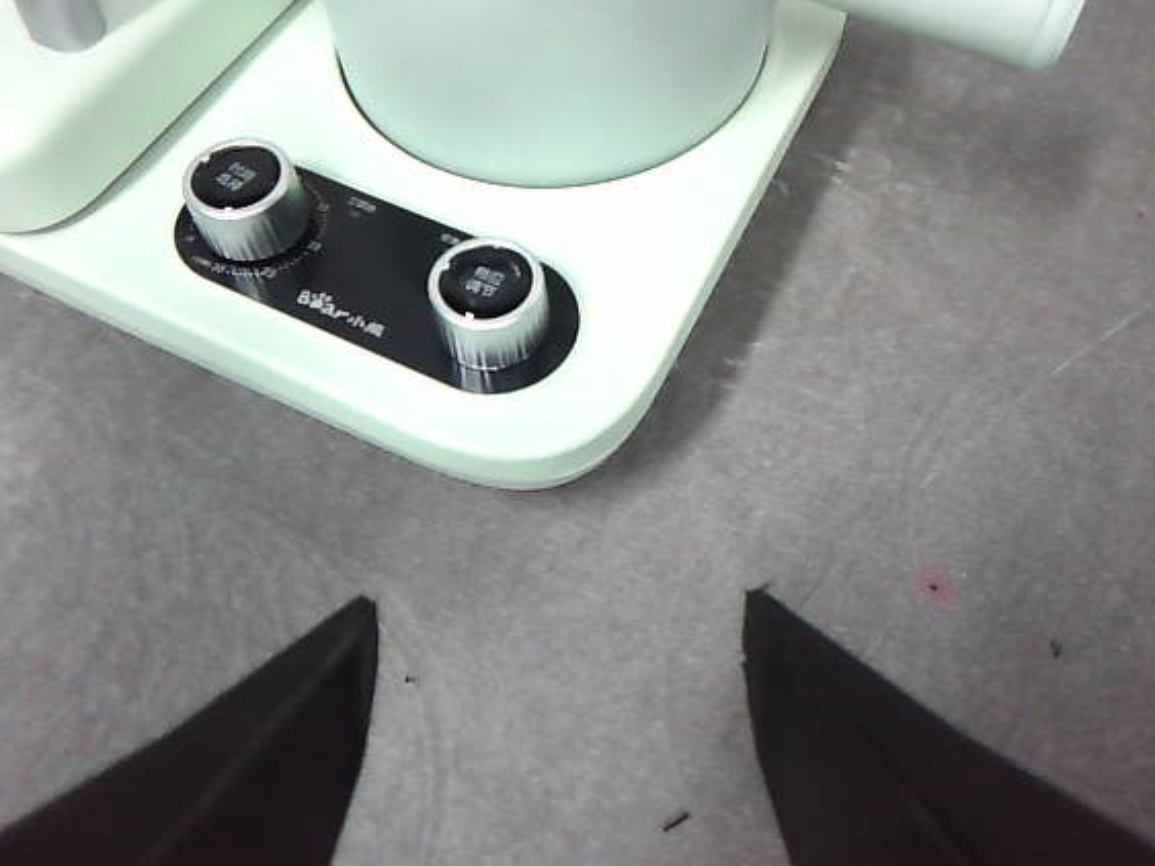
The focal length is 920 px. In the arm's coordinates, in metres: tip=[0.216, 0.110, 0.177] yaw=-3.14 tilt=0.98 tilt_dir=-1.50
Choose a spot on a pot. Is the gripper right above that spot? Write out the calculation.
Pot: pixel (542, 48)
Where the gripper would land: (605, 843)
Offset right in the image: about -0.010 m
Offset up in the image: about 0.180 m
Image right, in the arm's axes = (cos(yaw), sin(yaw)) = (cos(-3.14), sin(-3.14)) = (-1.000, -0.002)
Image up, in the arm's axes = (-sin(yaw), cos(yaw)) = (0.002, -1.000)
Move = offset right * image right + offset up * image up = -0.010 * (-1.000, -0.002) + 0.180 * (0.002, -1.000) = (0.010, -0.180) m
Goal = tip + move = (0.216, 0.110) + (0.010, -0.180) = (0.226, -0.070) m
Length of the move = sqrt(0.010^2 + (-0.180)^2) = 0.180 m
Lined up (within 0.02 m)? 0.180 >= 0.02, so no
